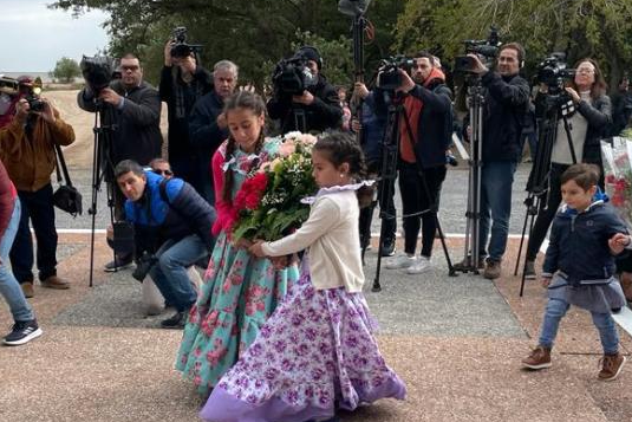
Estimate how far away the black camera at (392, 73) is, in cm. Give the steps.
Edges: (376, 73), (412, 73)
Actual span ≈ 28.0 cm
Span in the image = 412 − 376 = 36 px
Focal length ≈ 900 px
Distance from the camera = focal length × actual span / span in the image = 900 × 28.0 / 36 = 700.0 cm
